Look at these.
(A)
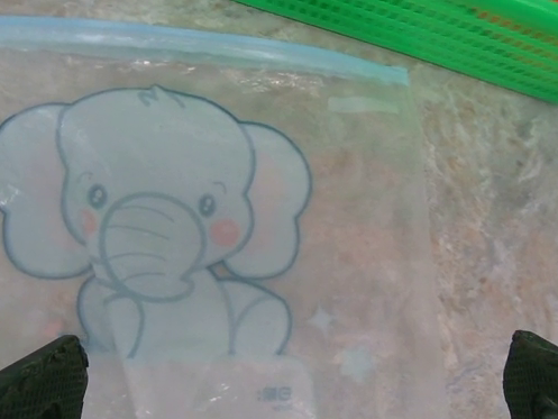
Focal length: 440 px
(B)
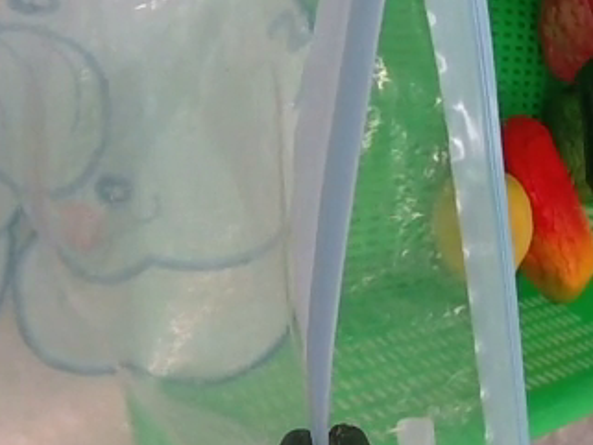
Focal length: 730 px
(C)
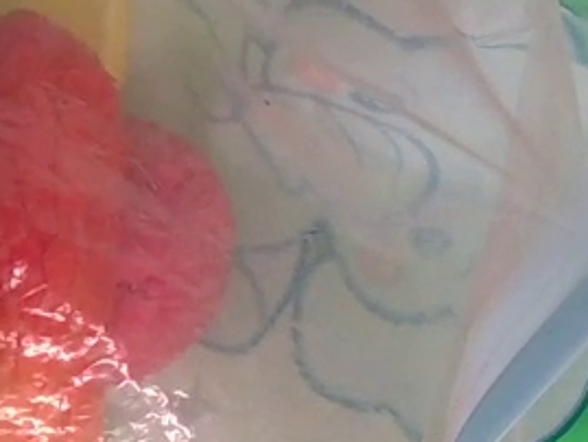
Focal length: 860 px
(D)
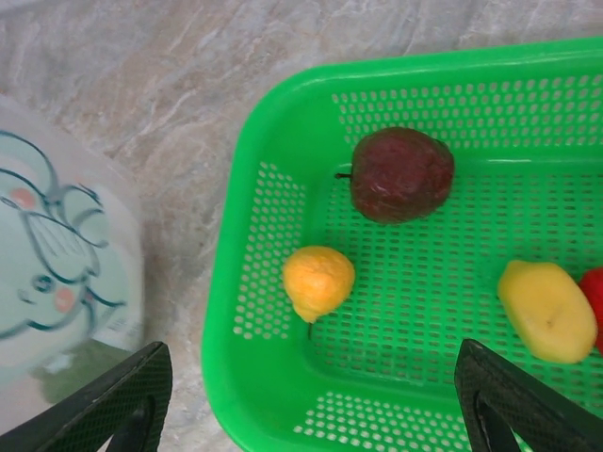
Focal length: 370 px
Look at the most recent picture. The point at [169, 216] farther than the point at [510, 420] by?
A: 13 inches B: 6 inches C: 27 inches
A
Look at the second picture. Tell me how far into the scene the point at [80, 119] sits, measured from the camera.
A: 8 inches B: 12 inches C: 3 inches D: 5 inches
B
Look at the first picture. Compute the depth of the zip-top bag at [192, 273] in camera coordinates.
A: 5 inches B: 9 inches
B
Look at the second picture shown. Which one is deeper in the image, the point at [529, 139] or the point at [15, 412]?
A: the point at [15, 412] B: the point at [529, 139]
B
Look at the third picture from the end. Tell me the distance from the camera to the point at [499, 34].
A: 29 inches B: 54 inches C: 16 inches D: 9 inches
C
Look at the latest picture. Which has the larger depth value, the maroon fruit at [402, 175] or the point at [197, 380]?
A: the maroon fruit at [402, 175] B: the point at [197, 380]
B
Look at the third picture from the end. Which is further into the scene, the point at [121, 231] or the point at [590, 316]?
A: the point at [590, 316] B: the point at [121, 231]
A
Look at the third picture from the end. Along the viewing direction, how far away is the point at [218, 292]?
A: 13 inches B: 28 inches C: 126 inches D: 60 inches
A
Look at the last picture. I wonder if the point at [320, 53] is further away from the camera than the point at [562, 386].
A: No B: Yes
B
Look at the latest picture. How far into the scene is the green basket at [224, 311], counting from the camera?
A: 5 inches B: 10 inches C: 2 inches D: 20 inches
B
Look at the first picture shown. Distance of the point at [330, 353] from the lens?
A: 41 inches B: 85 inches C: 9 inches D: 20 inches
C
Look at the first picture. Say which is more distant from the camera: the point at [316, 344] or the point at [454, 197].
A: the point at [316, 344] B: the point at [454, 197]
B
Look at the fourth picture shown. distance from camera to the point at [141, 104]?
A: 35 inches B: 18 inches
B
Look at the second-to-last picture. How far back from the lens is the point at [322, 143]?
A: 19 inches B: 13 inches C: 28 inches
B
